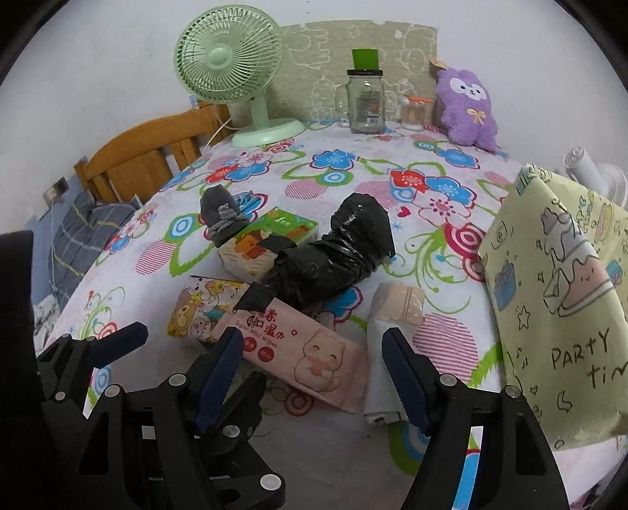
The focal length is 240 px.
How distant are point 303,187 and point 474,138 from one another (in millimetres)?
387

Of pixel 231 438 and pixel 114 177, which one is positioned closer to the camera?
pixel 231 438

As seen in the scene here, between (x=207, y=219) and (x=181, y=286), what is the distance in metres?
0.066

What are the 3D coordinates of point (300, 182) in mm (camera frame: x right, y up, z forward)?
(-15, 111, 298)

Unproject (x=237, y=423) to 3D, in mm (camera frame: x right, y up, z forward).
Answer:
(-33, -68, 87)

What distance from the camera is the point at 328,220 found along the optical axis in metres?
0.235

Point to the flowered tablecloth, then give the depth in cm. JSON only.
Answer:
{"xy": [345, 439], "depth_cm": 10.7}

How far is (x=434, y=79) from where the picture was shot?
1.292ft

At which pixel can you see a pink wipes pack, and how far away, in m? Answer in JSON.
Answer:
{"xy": [306, 353], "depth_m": 0.127}

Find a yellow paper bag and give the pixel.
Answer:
[557,294]

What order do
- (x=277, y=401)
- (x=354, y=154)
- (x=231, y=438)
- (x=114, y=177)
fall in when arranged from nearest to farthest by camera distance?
(x=231, y=438) < (x=277, y=401) < (x=354, y=154) < (x=114, y=177)

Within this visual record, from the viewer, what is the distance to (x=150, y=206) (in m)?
0.328

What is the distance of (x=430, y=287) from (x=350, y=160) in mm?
243

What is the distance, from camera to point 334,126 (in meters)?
0.489

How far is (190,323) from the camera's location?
0.142m

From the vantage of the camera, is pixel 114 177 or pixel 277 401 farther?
pixel 114 177

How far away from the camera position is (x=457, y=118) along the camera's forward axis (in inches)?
14.01

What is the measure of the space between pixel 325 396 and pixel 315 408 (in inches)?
0.48

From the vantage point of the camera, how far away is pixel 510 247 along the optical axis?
11.8 centimetres

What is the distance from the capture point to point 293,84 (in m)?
0.482
